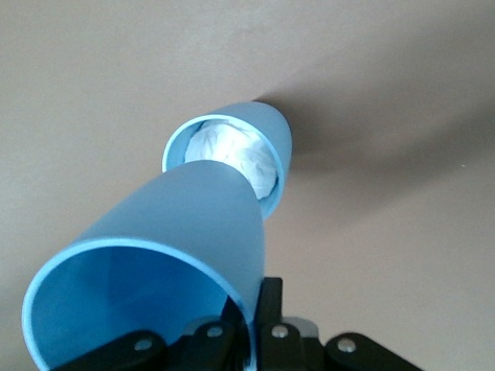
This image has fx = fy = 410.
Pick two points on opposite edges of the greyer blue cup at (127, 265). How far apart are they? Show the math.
Physical span ≈ 6.7 cm
Edge pixels: (54, 257), (261, 281)
Span in pixels = √((261 − 54)² + (281 − 257)²) = 208 px
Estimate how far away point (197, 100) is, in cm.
35.4
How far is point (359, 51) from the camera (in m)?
0.318
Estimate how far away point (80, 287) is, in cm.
15.8
